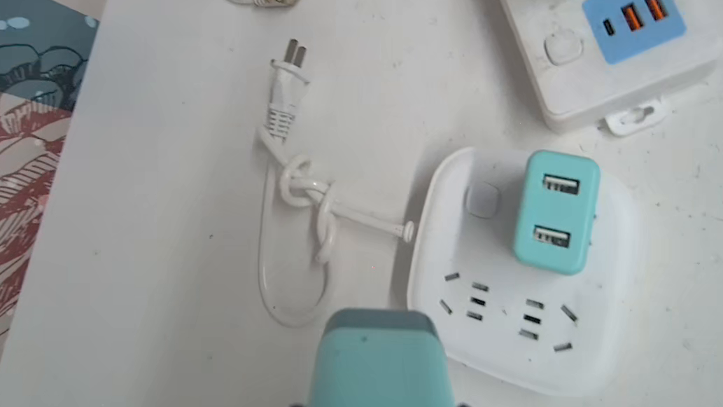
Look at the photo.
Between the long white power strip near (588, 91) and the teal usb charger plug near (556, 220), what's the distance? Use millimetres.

Close to 77 millimetres.

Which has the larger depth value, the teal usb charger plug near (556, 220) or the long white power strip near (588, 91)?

The long white power strip is further.

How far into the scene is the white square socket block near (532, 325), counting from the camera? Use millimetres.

210 millimetres.

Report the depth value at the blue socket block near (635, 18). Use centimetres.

Roughly 22 centimetres.

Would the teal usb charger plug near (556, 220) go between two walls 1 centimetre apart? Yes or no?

No

